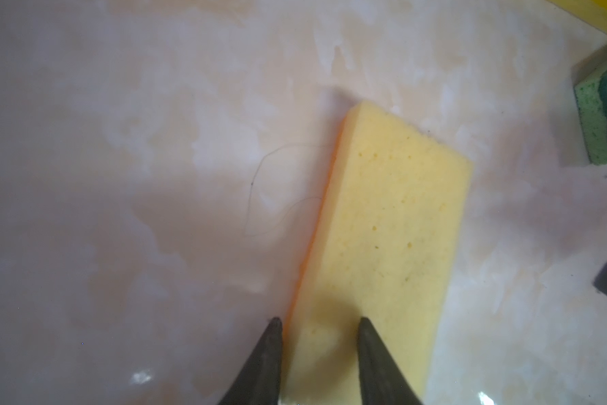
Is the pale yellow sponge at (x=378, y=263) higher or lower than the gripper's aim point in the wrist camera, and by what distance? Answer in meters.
0.022 up
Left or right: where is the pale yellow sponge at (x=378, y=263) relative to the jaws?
right
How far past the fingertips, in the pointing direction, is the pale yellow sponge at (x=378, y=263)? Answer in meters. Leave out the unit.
0.014
